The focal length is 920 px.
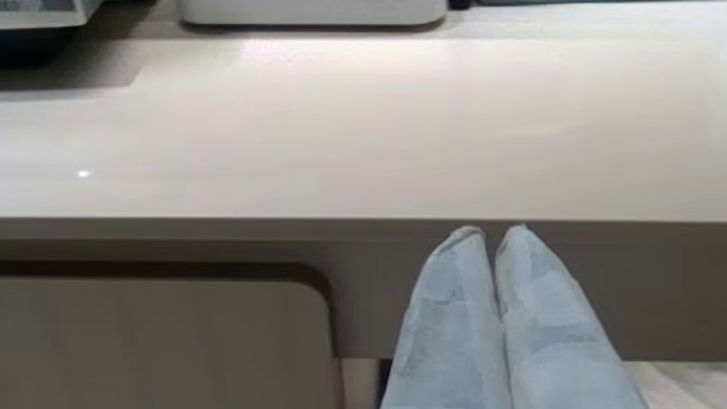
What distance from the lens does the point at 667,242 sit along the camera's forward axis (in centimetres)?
45.0

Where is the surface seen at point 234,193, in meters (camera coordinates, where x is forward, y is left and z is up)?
(0.482, 0.066, 0.005)

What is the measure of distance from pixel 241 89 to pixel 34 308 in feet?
0.597

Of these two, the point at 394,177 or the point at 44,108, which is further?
the point at 44,108

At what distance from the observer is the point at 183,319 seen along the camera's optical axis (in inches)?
19.50

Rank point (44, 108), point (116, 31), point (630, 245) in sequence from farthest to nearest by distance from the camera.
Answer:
point (116, 31), point (44, 108), point (630, 245)

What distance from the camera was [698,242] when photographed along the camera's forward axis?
0.448 metres

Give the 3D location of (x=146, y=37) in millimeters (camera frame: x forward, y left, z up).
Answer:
(650, 147, 112)

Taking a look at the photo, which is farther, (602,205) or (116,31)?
(116,31)

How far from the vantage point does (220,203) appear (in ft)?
1.557

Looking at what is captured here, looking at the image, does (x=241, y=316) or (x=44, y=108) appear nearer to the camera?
(x=241, y=316)

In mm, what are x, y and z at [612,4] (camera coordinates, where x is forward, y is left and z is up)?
(669, -179, 142)

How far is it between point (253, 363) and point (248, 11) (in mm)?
253

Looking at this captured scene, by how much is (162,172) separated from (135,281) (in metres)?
0.061

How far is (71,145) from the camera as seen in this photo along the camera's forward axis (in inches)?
20.82

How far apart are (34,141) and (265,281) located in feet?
0.543

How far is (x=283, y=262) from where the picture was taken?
0.484 m

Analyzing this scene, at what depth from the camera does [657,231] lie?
448 millimetres

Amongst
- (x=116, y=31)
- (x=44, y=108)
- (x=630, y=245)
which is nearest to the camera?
(x=630, y=245)

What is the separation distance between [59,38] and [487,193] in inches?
12.48

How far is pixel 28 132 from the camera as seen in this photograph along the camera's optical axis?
0.543m

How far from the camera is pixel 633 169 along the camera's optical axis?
0.486 metres

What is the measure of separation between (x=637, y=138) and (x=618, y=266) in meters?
0.088
